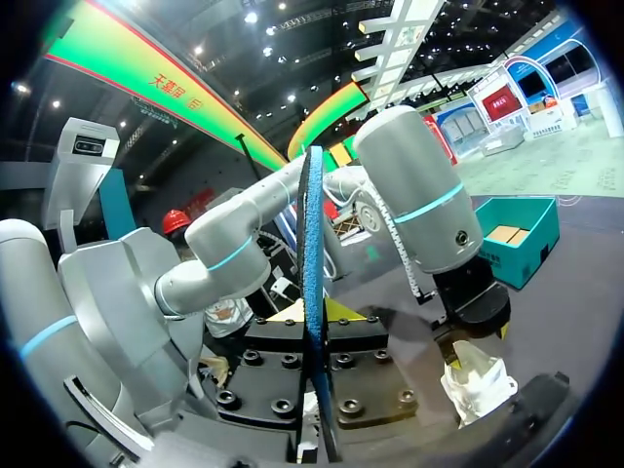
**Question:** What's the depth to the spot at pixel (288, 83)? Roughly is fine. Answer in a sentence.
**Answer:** Judging by eye, the spot at pixel (288, 83) is 5.5 metres from the camera.

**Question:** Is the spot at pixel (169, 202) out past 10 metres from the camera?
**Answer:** nope

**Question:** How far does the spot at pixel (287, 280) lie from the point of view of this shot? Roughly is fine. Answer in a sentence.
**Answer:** The distance between the camera and the spot at pixel (287, 280) comes out to 2.4 metres.

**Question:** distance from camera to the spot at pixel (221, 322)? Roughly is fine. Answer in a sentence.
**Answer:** The distance between the camera and the spot at pixel (221, 322) comes out to 1.2 metres.

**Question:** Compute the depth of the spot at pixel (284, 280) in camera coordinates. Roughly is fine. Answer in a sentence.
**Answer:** The distance between the lens and the spot at pixel (284, 280) is 2.4 metres.

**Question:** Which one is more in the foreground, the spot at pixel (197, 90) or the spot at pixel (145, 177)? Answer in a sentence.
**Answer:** Of the spot at pixel (197, 90) and the spot at pixel (145, 177), the camera is closer to the spot at pixel (197, 90).

